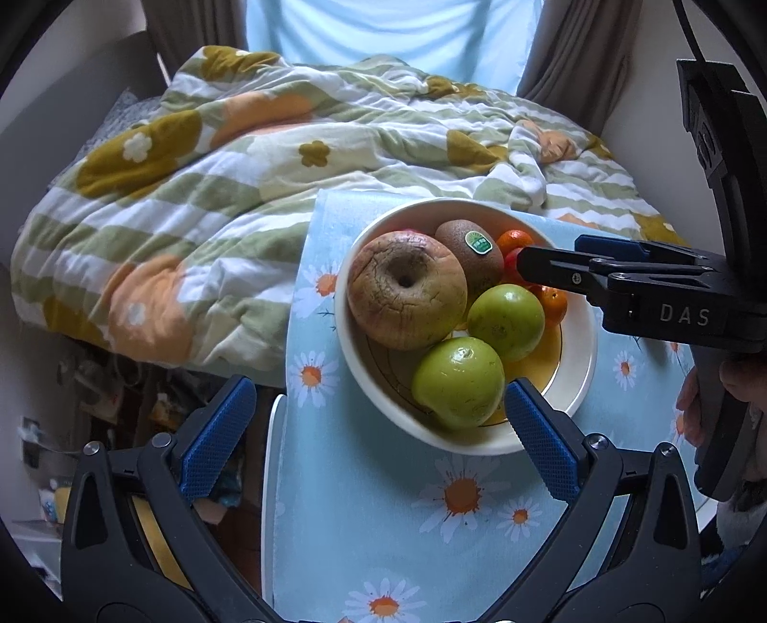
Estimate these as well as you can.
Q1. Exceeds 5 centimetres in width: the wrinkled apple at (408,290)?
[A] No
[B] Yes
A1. [B]

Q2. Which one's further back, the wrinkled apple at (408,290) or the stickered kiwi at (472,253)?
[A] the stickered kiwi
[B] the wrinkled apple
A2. [A]

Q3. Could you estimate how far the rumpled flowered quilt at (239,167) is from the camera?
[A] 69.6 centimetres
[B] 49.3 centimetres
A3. [B]

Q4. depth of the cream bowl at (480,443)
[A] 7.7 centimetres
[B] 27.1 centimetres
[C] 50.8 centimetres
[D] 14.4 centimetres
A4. [D]

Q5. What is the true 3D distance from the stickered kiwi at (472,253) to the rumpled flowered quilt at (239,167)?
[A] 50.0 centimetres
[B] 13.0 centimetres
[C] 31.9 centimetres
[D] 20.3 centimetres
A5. [A]

